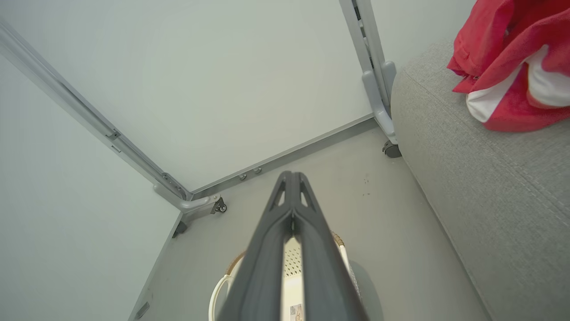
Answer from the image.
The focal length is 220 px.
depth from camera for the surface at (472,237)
Its depth is about 10.6 in.
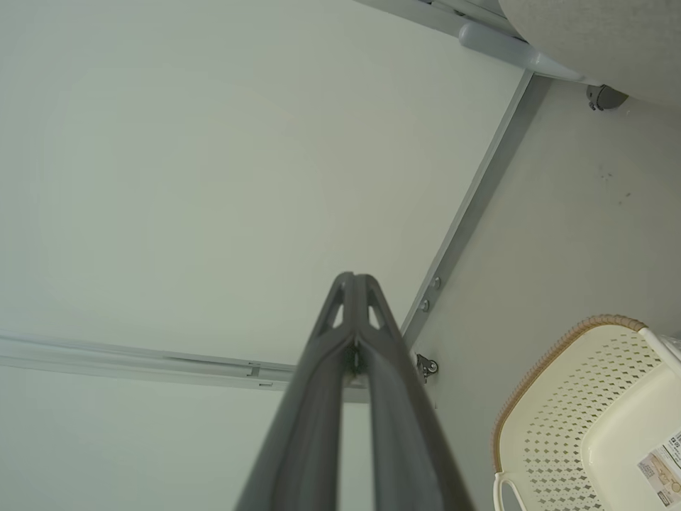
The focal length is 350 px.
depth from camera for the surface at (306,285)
Its depth is about 36.5 in.
